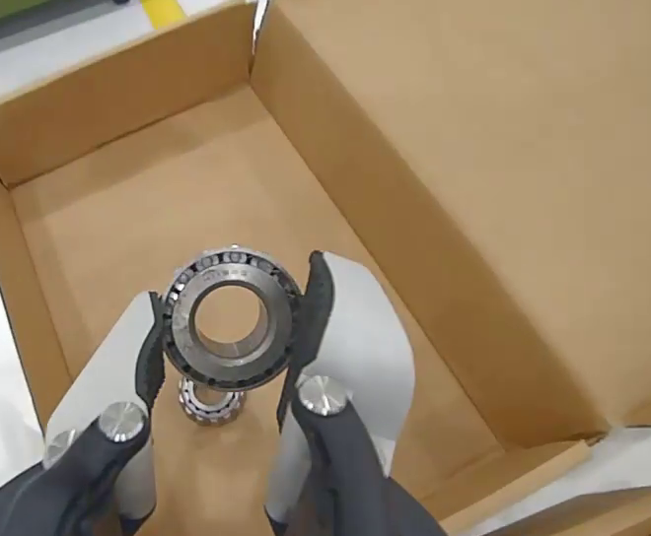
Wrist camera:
I want to know how far the spot at pixel x=240, y=185 is from the camera. (in millimetres) Just the number.
314
Quick one: depth of the spot at pixel x=361, y=63? (in millimetres) Just the number.
280
I want the one farther from the camera, the spot at pixel x=554, y=114 or the spot at pixel x=293, y=466.
spot at pixel x=554, y=114
